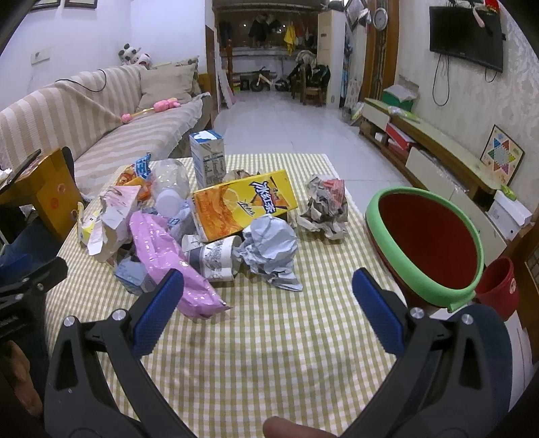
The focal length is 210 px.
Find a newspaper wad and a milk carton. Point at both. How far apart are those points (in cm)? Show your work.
Newspaper wad: at (327, 206), depth ≈ 24.9 cm
Milk carton: at (209, 158), depth ≈ 26.9 cm
Difference in the image plane ≈ 16.6 cm
Depth difference = 26.9 − 24.9 = 2.0 cm
Distance = √(difference in the image plane² + depth difference²) = √(16.6² + 2.0²) = 16.7 cm
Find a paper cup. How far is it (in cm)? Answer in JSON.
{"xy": [212, 256], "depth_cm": 19.0}
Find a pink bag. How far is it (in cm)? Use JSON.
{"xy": [162, 256], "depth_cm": 15.6}
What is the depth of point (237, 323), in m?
0.182
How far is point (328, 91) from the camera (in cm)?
262.2
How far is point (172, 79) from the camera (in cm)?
125.3
